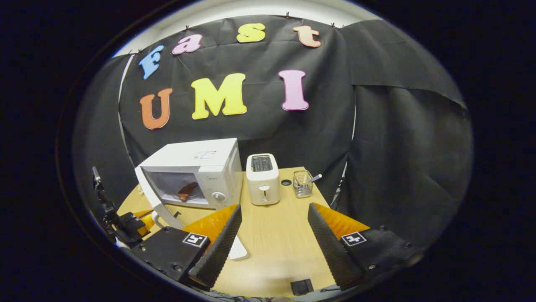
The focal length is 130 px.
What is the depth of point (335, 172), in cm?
103.1
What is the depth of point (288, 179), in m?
0.726
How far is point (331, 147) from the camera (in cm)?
90.9
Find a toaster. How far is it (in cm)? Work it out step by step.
Position in the image: (262, 178)
Opposite edges: (247, 180), (278, 178)
Apparent span = sqrt((278 - 247)^2 + (180 - 178)^2) = 31 px
Physical span ≈ 11.9 cm
Distance = focal length * physical span / apparent span = 130 * 11.9 / 31 = 49.9 cm
